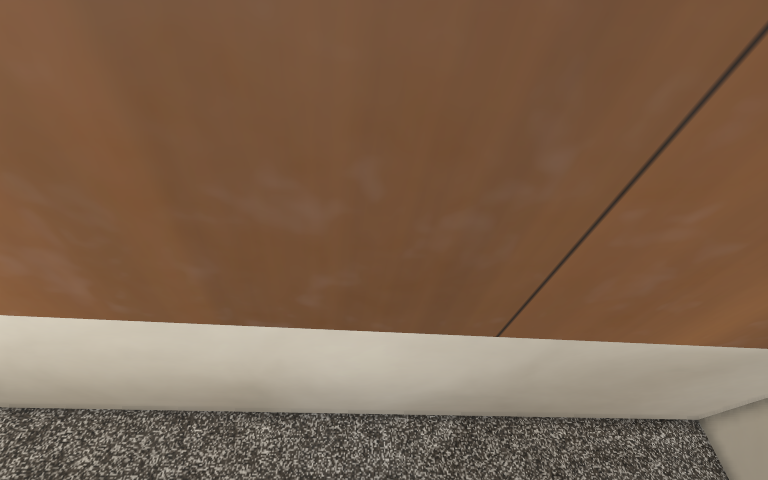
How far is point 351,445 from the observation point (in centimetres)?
103.1

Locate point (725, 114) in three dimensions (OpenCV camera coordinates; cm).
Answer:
(17.3, -6.4, 18.5)

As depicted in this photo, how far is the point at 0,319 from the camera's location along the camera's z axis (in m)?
0.598

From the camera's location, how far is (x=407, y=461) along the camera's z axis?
1.024m

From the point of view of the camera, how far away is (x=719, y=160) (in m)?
0.208

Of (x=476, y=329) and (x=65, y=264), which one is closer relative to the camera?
(x=65, y=264)

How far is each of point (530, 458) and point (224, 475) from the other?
0.855 meters

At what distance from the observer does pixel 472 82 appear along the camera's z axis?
170mm

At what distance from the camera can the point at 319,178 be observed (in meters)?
0.213

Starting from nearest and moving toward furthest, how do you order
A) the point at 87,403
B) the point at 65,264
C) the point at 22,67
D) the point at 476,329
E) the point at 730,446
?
the point at 22,67 < the point at 65,264 < the point at 476,329 < the point at 87,403 < the point at 730,446

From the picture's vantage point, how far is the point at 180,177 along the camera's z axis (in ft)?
0.692

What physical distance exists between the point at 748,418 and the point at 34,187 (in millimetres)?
1634

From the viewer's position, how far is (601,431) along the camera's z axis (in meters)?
1.149

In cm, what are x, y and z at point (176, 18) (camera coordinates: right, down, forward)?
(-8.4, -8.9, 14.7)

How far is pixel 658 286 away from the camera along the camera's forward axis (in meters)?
0.313

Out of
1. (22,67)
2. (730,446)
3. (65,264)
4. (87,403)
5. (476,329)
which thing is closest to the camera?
(22,67)

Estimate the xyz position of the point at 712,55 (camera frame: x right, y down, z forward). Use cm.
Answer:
(14.6, -8.2, 16.2)

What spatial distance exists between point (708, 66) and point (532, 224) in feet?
0.383

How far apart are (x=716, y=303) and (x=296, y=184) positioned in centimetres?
39.2

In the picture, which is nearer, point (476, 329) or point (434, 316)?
point (434, 316)

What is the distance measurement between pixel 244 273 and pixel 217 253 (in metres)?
0.029

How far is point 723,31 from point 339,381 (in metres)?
0.861

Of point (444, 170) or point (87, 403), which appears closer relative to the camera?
point (444, 170)
